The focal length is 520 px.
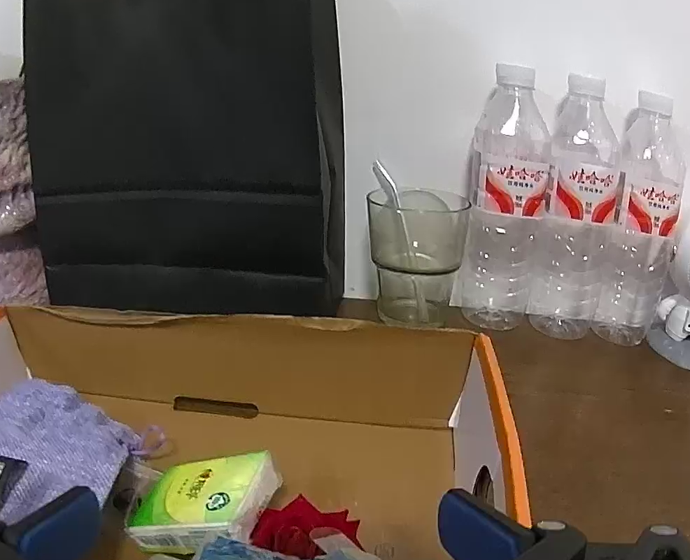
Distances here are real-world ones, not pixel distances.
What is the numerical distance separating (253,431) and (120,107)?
0.265 meters

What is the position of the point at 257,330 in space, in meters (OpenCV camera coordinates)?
(-0.052, 0.030, 0.304)

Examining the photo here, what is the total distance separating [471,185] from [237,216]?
7.95 inches

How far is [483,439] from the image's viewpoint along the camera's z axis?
0.782 feet

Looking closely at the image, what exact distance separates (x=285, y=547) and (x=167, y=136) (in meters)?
0.302

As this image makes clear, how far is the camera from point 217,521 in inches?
7.68

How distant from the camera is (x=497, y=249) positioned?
426 millimetres

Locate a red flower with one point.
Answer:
[304,526]

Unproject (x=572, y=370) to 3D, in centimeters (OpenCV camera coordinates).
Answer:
(19.0, 6.8, 39.9)

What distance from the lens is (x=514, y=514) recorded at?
0.167 meters

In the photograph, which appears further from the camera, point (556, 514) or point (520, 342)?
point (520, 342)

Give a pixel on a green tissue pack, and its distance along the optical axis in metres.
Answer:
[210,495], 0.212 metres

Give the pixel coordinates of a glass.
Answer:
(416, 257)

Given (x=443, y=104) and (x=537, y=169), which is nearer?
(x=537, y=169)

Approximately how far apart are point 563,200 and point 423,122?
13.8cm

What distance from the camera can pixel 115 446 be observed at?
0.810 ft

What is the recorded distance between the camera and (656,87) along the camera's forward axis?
15.50 inches

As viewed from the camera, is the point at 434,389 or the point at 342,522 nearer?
the point at 342,522

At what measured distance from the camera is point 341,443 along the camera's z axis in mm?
304

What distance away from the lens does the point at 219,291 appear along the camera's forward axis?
403 millimetres
